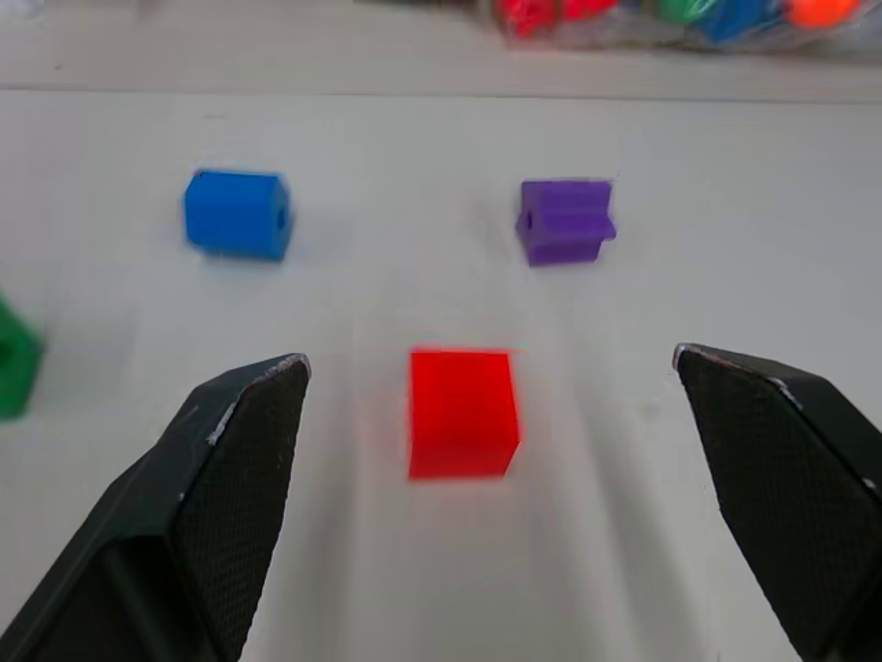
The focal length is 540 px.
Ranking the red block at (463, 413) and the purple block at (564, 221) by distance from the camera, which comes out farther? the purple block
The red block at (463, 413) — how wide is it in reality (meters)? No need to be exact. 0.03m
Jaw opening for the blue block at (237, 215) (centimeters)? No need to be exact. 4cm
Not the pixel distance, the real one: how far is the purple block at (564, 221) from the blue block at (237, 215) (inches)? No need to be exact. 5in
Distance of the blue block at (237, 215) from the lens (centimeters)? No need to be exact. 20cm
